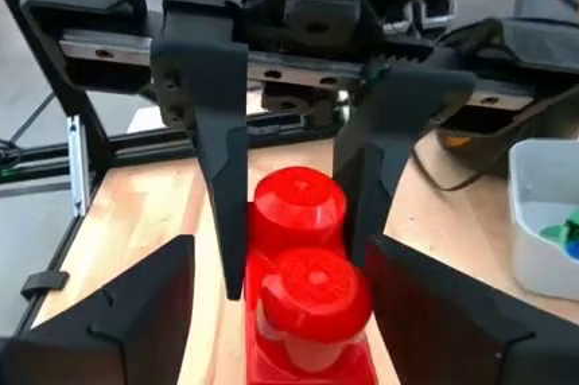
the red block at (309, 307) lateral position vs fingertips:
Right: 0.2 in.
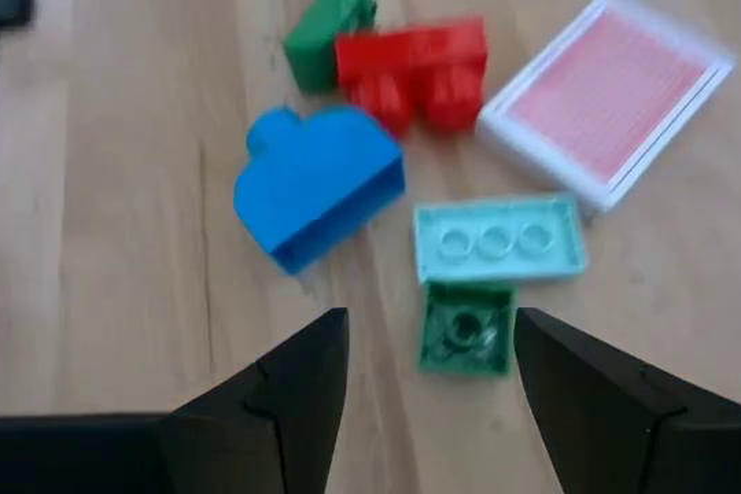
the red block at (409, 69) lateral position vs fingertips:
Left: 0.1 in.
